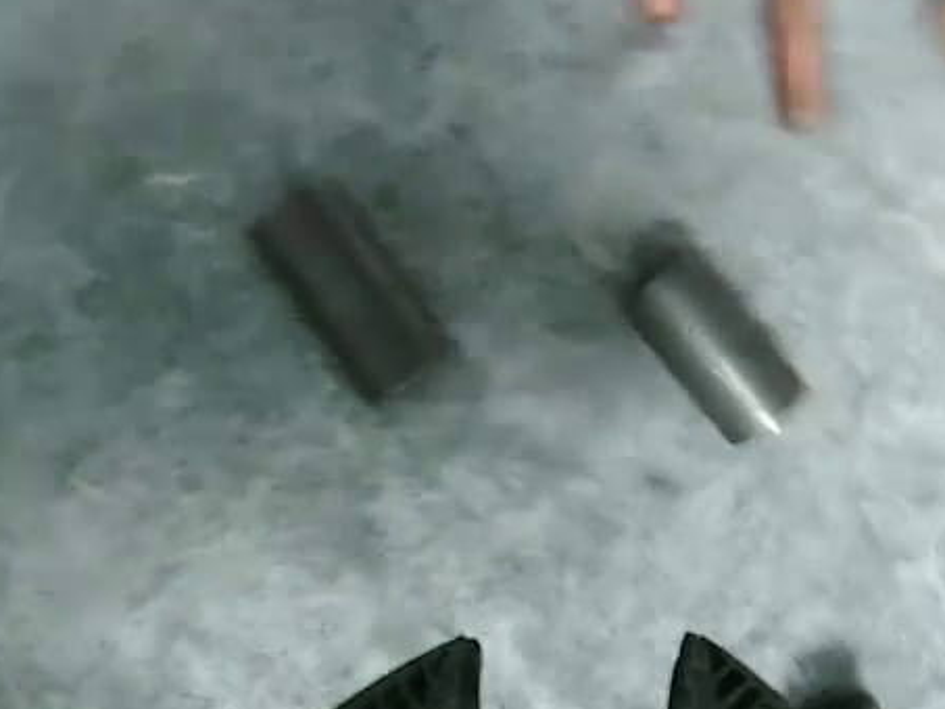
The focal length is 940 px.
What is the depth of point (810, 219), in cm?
18.3
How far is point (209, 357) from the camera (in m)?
0.155
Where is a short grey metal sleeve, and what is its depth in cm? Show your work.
Position in the image: (685, 311)
Opposite edges: (634, 246), (779, 424)
Span in pixels = sqrt((779 - 634)^2 + (424 - 246)^2) = 230 px
True span: about 4.2 cm
Distance from the camera = focal length * true span / span in pixels = 940 * 4.2 / 230 = 17.2 cm
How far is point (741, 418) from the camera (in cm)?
17.0
